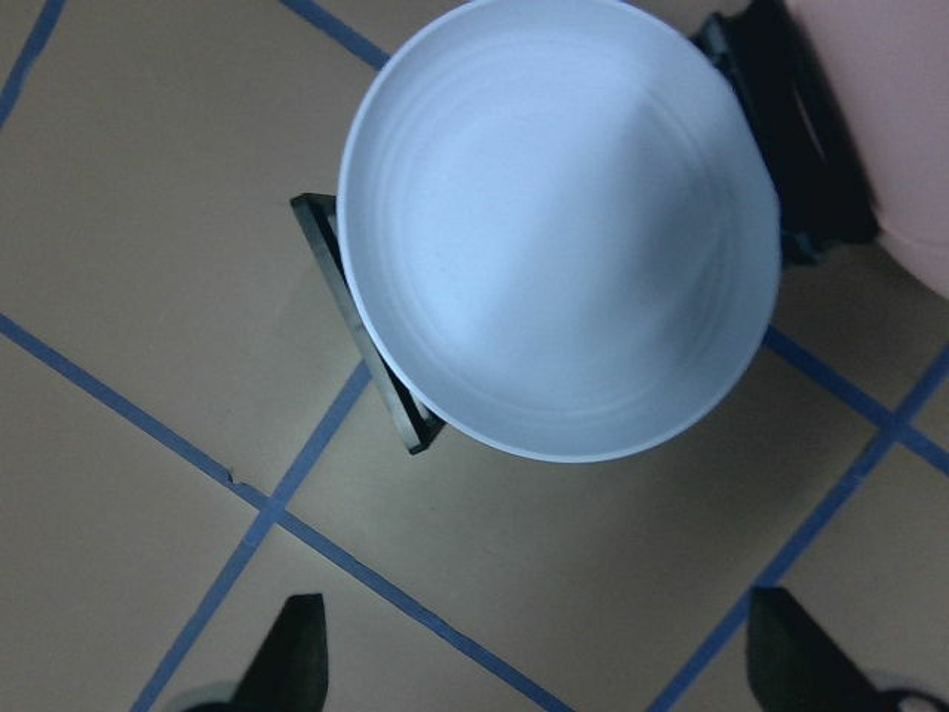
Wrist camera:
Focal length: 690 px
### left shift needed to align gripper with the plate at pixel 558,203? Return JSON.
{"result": false}

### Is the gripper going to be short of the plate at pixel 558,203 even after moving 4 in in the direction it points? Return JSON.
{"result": true}

